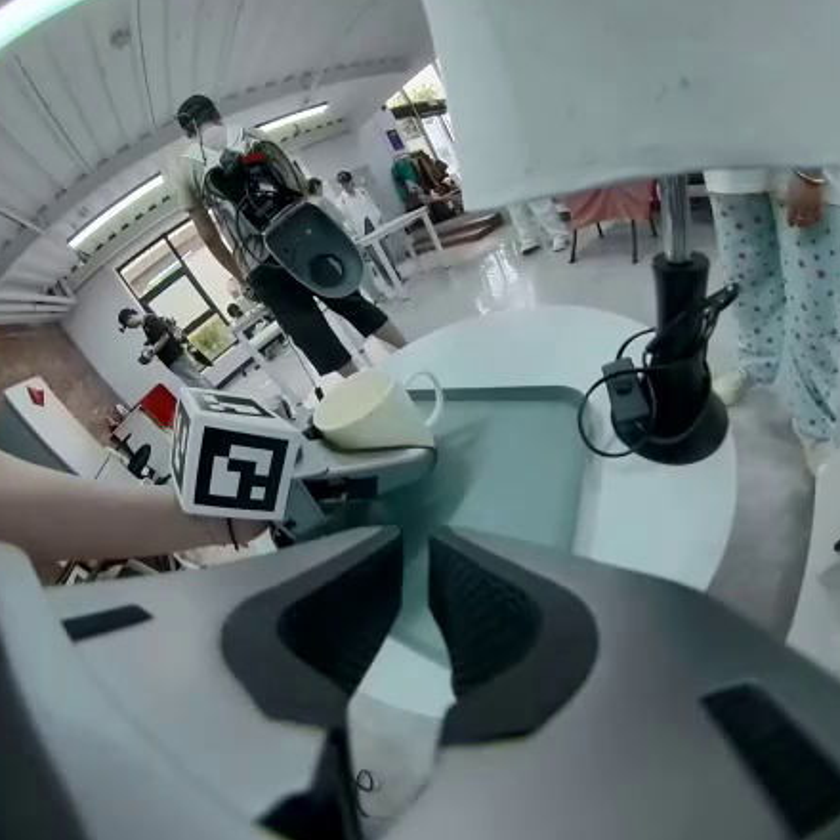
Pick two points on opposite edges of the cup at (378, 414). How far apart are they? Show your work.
True span ≈ 6.8 cm
Edge pixels: (378, 371), (378, 447)
Span in pixels = 447 - 371 = 76 px
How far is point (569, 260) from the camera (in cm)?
195.1
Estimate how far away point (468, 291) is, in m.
2.40
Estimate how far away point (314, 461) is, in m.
0.20
